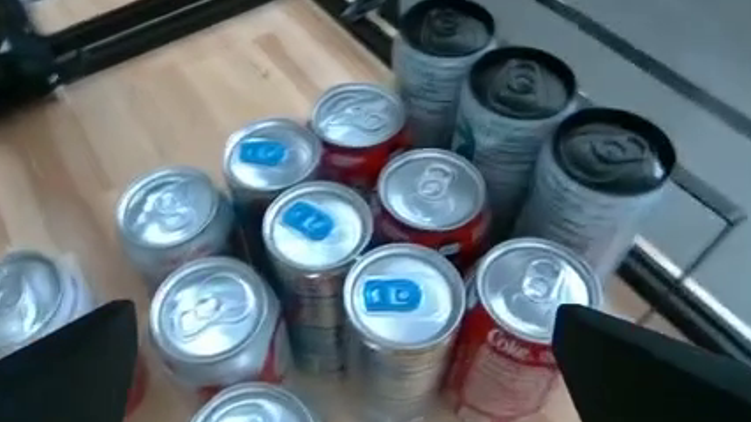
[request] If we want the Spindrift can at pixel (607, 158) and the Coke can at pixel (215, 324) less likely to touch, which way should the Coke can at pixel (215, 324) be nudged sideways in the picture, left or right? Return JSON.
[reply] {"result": "left"}
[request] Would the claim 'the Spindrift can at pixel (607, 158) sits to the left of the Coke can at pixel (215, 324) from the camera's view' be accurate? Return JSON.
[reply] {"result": "no"}
